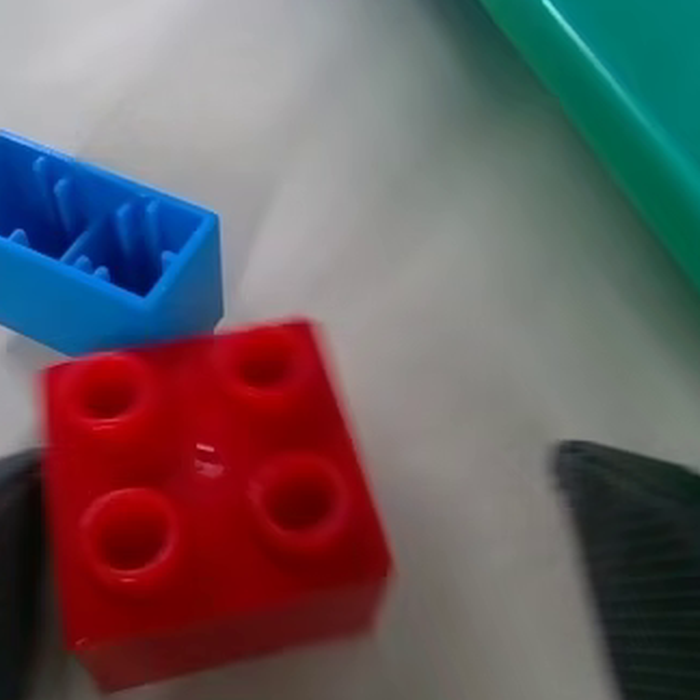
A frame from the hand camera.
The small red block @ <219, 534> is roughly 31 mm across.
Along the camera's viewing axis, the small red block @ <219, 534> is 84 mm out.
